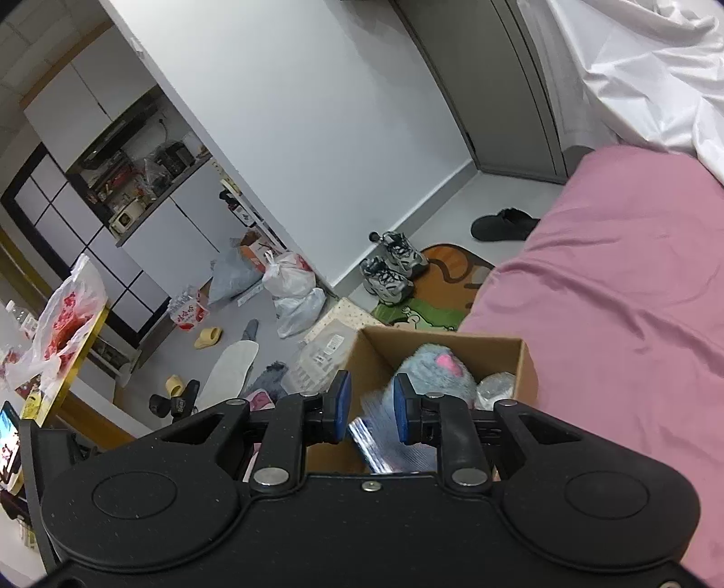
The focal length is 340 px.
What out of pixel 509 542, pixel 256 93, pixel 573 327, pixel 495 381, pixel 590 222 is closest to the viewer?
pixel 509 542

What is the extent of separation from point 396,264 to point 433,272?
130mm

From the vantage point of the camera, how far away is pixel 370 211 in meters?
1.250

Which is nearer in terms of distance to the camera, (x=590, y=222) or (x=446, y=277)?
(x=590, y=222)

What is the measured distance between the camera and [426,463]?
244mm

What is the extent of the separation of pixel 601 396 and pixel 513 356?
3.76 inches

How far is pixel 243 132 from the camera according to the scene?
0.916 m

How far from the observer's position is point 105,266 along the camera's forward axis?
199.2 centimetres

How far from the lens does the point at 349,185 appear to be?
3.827ft

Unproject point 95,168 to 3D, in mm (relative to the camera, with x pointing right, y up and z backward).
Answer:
(-1958, 923, -1663)

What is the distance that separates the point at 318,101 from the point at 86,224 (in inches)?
83.19

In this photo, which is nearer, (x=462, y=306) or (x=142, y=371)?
(x=462, y=306)

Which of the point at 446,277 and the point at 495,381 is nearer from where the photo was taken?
the point at 495,381

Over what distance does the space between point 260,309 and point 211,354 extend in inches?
13.84

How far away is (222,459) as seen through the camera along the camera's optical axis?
65 millimetres

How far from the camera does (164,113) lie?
1868 millimetres

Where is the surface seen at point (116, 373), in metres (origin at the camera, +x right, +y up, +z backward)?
(-1.989, -0.589, -2.032)

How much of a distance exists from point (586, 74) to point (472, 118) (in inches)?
37.33

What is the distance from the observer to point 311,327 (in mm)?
1261

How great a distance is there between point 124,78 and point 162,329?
1.840 m

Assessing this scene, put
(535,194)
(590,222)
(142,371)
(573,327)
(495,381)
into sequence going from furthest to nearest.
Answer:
(142,371) > (535,194) > (590,222) > (573,327) > (495,381)

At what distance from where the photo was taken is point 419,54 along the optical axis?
1.092m

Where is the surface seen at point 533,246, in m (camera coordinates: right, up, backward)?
(0.197, 0.064, -0.376)
